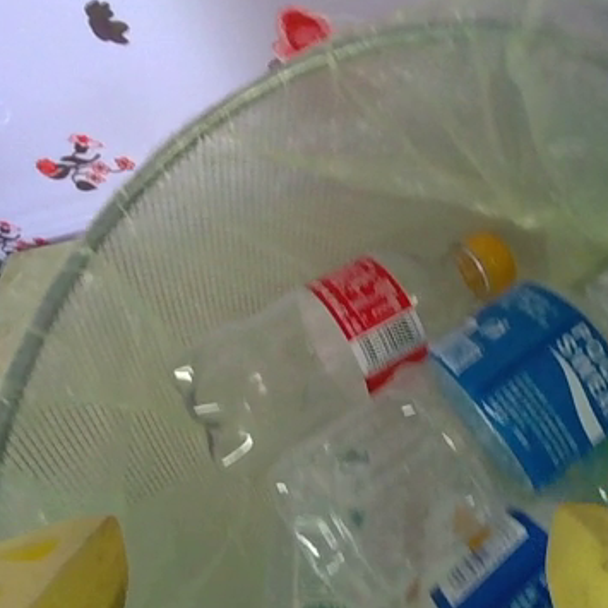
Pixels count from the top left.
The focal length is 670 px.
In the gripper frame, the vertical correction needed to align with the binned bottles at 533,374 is 4.6 centimetres down.
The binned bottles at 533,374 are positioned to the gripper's right.
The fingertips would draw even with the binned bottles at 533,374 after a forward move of 11.4 centimetres.
